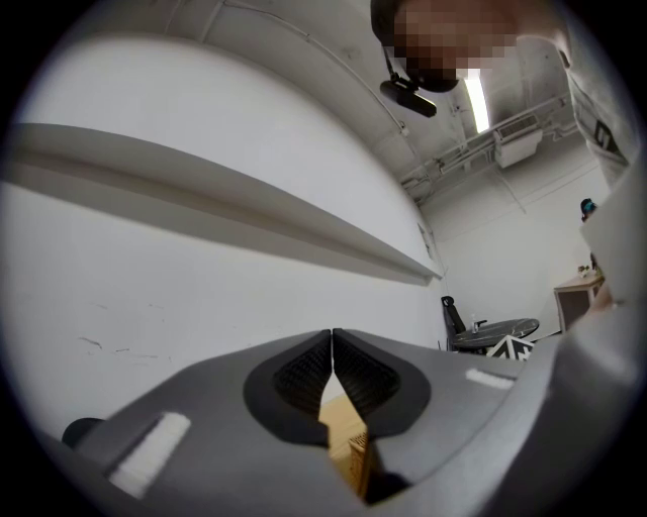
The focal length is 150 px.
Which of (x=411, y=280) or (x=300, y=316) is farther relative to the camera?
(x=411, y=280)

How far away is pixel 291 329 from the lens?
19.39 inches

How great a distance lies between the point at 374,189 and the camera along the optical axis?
1.121 m

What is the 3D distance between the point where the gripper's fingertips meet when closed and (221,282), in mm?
429

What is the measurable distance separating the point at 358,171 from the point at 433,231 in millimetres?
2471

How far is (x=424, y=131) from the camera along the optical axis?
1612mm

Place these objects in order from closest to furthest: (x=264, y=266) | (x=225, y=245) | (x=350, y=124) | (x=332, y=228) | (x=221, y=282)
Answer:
(x=221, y=282) → (x=225, y=245) → (x=264, y=266) → (x=332, y=228) → (x=350, y=124)

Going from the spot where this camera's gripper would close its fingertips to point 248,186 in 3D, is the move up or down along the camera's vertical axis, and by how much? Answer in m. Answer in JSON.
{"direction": "up", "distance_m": 0.275}

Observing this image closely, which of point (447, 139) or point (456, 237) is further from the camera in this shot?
point (456, 237)

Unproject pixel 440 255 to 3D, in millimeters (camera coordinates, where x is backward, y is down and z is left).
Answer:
(-2456, -11, -2136)

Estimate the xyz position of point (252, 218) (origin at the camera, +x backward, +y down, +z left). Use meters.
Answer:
(-0.536, -0.145, 0.281)

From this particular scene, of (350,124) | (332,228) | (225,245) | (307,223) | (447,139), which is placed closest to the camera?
(225,245)

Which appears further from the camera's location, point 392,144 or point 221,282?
point 392,144

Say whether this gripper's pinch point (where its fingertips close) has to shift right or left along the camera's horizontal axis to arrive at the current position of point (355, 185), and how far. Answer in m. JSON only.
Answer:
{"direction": "right", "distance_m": 0.173}

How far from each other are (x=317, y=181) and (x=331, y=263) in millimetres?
388

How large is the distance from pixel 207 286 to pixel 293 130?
0.812 meters

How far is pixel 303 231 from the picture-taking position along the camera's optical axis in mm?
693

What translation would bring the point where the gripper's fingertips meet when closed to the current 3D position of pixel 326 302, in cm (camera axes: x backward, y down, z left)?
(-53.2, 14.6, 0.8)

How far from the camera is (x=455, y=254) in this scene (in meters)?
2.252

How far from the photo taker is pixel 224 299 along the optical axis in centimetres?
38.7

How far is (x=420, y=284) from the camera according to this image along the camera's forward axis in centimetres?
169.6

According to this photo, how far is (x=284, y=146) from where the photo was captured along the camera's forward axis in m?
0.548

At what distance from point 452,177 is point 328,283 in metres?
3.445

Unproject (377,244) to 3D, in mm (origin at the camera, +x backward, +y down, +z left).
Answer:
(-889, -71, -311)

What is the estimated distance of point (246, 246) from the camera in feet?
1.605

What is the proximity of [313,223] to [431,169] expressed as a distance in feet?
8.636

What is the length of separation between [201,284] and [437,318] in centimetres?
243.7
